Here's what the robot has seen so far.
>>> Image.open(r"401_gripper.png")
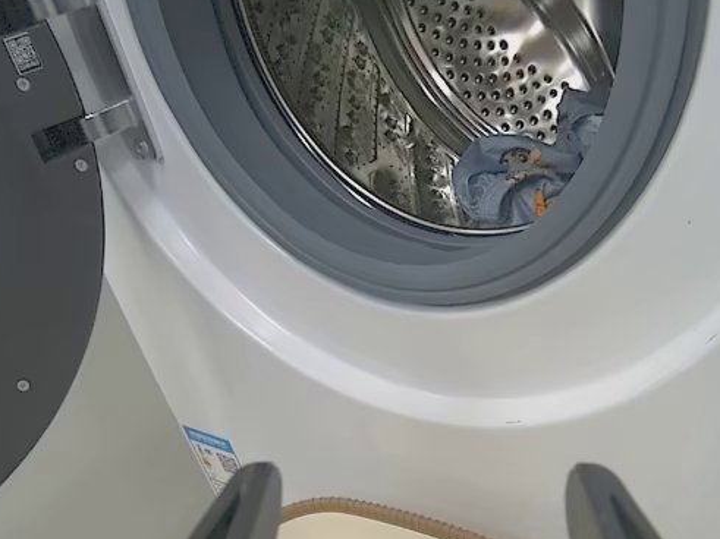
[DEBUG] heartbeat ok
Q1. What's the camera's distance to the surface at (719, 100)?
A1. 28.1 cm.

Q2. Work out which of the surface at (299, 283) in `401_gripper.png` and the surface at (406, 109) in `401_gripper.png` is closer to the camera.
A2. The surface at (299, 283) in `401_gripper.png`.

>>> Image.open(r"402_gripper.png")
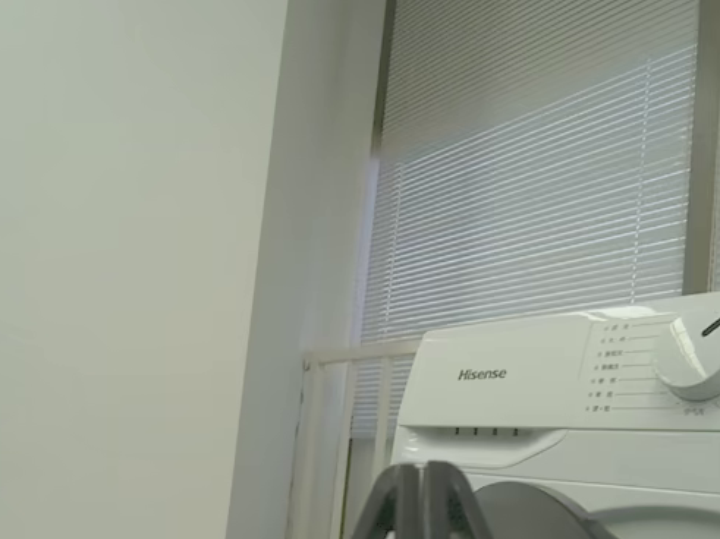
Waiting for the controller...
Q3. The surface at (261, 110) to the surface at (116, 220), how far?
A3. 37.8 cm.

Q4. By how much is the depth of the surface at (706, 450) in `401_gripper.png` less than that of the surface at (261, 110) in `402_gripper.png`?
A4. 120.8 cm.

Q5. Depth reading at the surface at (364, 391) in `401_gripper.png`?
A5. 48.7 cm.

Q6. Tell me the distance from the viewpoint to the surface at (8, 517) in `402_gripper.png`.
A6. 144.1 cm.

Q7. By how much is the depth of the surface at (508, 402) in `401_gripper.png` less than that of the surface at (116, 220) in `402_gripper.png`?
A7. 111.6 cm.

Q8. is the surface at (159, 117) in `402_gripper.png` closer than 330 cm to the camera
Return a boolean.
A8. True

